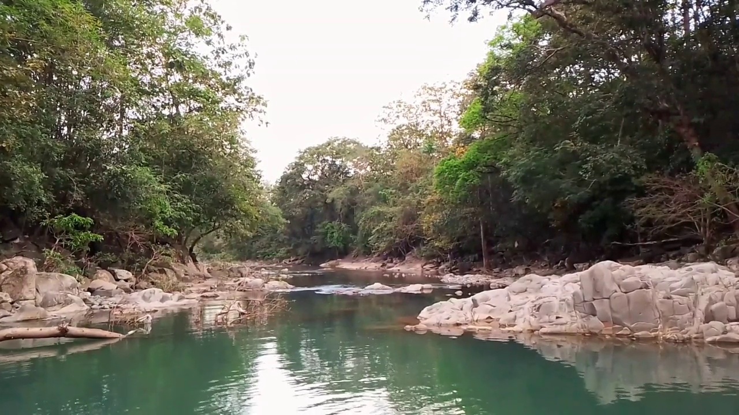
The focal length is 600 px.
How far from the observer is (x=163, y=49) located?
20.3m

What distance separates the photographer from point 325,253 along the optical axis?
162ft

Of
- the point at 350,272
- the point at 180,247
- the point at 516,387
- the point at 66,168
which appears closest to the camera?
the point at 516,387

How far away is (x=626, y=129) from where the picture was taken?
17875 mm

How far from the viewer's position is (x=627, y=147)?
646 inches

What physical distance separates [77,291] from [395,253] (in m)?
26.6

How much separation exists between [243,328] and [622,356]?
7.61m

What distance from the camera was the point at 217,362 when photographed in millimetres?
9602

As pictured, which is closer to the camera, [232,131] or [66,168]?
[66,168]

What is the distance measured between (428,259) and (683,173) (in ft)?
66.0

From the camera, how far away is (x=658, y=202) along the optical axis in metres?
14.9

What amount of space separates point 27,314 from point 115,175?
5.00 metres

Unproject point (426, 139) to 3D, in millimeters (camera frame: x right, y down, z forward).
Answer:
(3461, -4122, 35969)

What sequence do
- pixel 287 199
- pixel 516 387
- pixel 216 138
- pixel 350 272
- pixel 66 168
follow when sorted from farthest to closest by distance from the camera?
pixel 287 199, pixel 350 272, pixel 216 138, pixel 66 168, pixel 516 387

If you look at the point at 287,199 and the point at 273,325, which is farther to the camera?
the point at 287,199

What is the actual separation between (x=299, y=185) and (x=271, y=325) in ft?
115

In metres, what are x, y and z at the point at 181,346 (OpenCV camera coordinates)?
(-3.41, 2.52, 10.82)

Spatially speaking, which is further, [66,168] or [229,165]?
[229,165]

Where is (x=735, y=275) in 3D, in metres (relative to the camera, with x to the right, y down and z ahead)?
(6.71, 1.25, 10.93)

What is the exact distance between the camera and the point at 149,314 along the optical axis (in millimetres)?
14125

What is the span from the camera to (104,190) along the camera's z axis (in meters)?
17.5

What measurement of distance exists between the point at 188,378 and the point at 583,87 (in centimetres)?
1532

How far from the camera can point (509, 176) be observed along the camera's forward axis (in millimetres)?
21281
